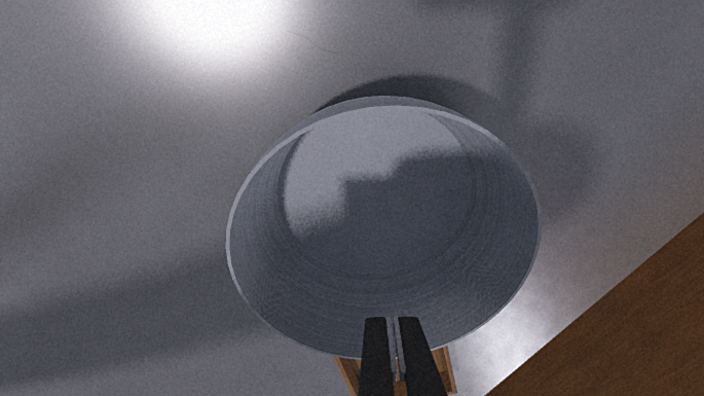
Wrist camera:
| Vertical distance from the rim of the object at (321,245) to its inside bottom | 2 inches |
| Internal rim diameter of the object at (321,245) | 5 inches |
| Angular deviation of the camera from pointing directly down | 30° |
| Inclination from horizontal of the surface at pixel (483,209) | 71° |
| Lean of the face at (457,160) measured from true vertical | 90° |
